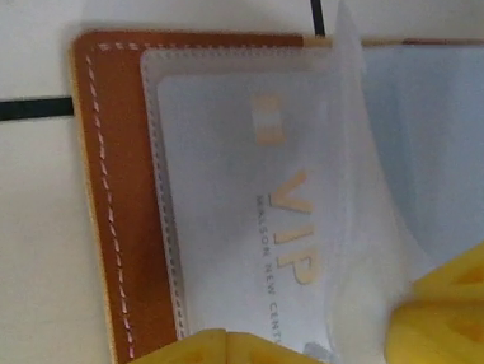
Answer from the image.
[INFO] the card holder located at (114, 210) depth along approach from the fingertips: 1.7 cm.
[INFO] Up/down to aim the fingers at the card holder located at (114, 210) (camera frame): Up.
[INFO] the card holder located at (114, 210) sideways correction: Left by 2.1 cm.
